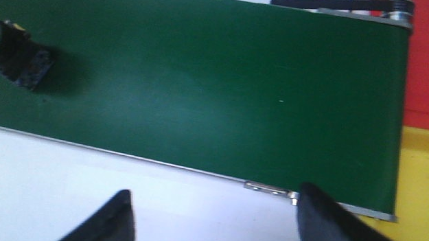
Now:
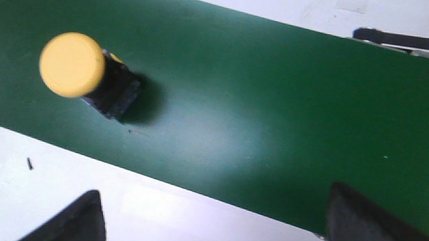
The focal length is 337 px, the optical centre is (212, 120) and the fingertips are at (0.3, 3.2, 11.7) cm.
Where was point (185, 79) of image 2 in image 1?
[98, 50]
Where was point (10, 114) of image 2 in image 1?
out of view
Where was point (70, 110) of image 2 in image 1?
out of view
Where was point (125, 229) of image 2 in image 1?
[70, 208]
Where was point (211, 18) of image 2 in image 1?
out of view
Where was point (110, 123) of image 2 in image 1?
[24, 95]
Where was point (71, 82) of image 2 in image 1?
out of view
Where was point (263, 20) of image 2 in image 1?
out of view
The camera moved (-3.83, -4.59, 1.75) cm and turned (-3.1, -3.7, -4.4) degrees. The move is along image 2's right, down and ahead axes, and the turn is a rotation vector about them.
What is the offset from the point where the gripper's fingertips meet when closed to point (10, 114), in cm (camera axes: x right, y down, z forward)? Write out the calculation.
Same point in image 1: out of view, so can't triangulate
Depth: about 27.9 cm
Right of the camera: about -16.5 cm
Down from the camera: about -0.5 cm
From the fingertips = (right, down, depth) - fingertips = (-16.5, -0.5, 27.9) - (0.3, 3.2, 11.7) = (-16.8, -3.7, 16.2) cm
If I closed now, would that point be between the fingertips? no
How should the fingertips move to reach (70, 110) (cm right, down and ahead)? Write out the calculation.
Same point in image 1: out of view, so can't triangulate
Depth: about 27.3 cm
Right of the camera = (x - centre x) * depth / focal length = (70 - 212) * 27.3 / 337 = -11.5 cm
Down from the camera = (y - centre y) * depth / focal length = (110 - 120) * 27.3 / 337 = -0.8 cm
From the fingertips = (right, down, depth) - fingertips = (-11.5, -0.8, 27.3) - (0.3, 3.2, 11.7) = (-11.8, -4.0, 15.6) cm
If I closed now, would that point be between the fingertips? no
